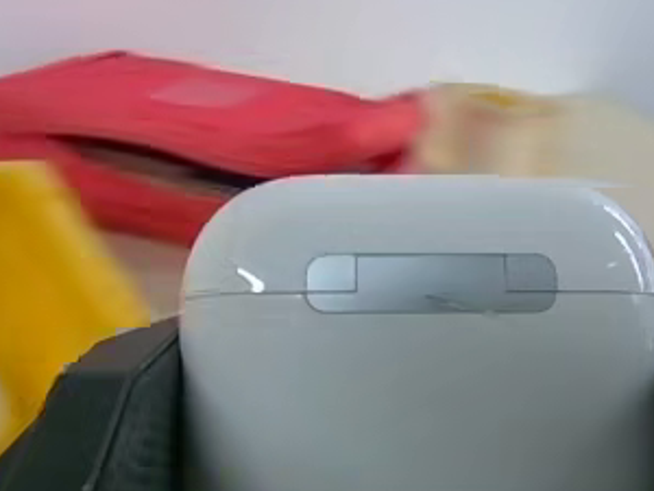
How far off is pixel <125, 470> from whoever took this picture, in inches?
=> It's about 2.8 in away.
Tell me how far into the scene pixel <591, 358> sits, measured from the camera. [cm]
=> Depth: 8.5 cm.
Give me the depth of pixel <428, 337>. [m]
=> Around 0.086 m.
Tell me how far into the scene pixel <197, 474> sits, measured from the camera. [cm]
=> Maybe 8.9 cm.
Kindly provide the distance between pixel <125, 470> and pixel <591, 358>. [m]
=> Just about 0.046 m.
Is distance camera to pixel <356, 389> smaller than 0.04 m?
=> no
